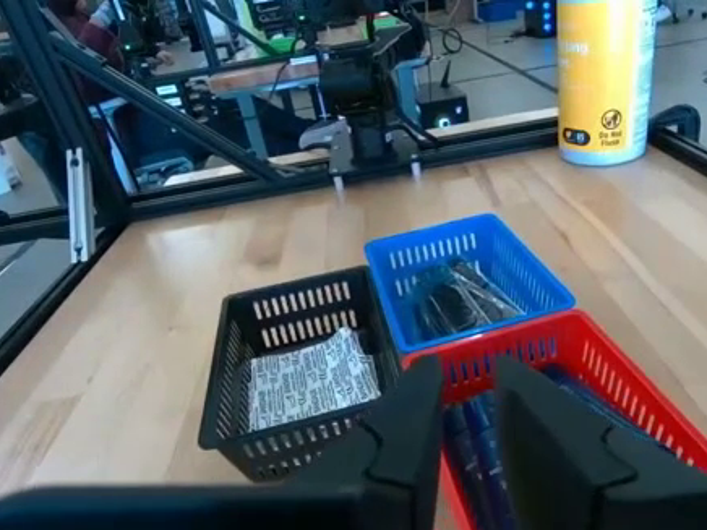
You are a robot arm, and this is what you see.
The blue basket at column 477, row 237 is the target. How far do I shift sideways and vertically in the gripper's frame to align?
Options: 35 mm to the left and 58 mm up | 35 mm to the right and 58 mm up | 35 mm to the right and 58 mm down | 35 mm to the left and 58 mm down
35 mm to the right and 58 mm down
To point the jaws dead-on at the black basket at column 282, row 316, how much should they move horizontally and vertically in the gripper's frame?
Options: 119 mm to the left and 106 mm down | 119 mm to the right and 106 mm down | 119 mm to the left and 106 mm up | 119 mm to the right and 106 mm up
119 mm to the left and 106 mm down
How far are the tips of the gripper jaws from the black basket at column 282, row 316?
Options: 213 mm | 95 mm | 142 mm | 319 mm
319 mm
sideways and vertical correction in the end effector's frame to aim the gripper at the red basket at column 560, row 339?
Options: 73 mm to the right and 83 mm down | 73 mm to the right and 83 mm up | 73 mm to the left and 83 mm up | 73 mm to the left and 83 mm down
73 mm to the right and 83 mm down
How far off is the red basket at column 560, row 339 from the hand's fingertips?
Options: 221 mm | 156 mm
221 mm
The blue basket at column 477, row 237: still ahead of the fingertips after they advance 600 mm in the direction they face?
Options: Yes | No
No
